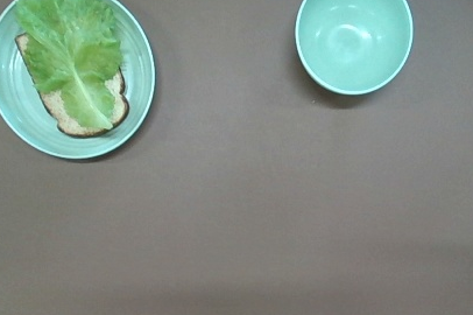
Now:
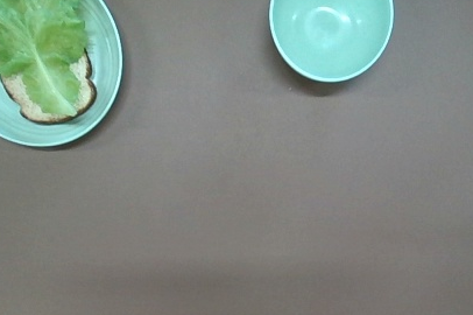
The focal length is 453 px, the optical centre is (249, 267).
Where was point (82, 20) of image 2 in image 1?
[117, 40]
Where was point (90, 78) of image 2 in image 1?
[123, 94]
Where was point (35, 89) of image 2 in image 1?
[73, 104]
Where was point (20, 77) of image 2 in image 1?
[58, 93]
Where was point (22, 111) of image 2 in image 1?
[59, 125]
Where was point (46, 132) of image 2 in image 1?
[81, 145]
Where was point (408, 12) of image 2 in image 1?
[425, 28]
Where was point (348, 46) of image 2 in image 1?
[369, 60]
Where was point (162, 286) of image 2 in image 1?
[190, 292]
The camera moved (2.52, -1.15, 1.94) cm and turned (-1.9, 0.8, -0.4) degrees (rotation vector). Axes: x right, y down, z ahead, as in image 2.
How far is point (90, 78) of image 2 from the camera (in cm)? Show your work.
Same point in image 1: (123, 94)
Lens distortion: small
Corrected for the turn = (123, 94) rotated by (1.9, -0.8, 0.4) degrees = (116, 75)
Shift in x = 116 - 90 = 26 px
Pixels from centre = 116 - 249 = -133 px
Depth = (focal length × move right - pixels from centre × move ahead) / shift = (453 × 2.52 - (-133) × 1.94) / 26 = (1141.56 - (-258.02)) / 26 = 1399.58 / 26 = 53.8 cm
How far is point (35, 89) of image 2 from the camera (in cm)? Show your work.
Same point in image 1: (73, 104)
Lens distortion: small
Corrected for the turn = (73, 104) rotated by (1.9, -0.8, 0.4) degrees = (65, 85)
Shift in x = 65 - 35 = 30 px
Pixels from centre = 65 - 249 = -184 px
Depth = (focal length × move right - pixels from centre × move ahead) / shift = (453 × 2.52 - (-184) × 1.94) / 30 = (1141.56 - (-356.96)) / 30 = 1498.52 / 30 = 50.0 cm
